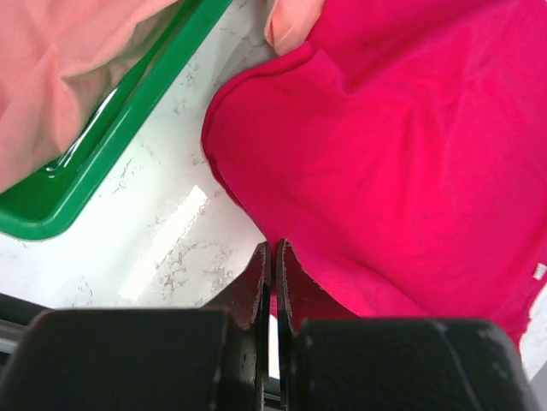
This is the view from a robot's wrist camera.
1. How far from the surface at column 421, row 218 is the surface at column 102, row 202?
312 millimetres
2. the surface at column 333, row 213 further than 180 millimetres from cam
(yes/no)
yes
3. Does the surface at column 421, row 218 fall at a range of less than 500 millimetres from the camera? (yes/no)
yes
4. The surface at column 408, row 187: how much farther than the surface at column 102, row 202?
105 millimetres
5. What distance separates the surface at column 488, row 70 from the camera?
330 millimetres
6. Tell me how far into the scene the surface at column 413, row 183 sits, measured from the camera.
341 millimetres
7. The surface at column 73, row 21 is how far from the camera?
193 millimetres
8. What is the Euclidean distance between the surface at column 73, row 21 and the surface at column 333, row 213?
238 millimetres
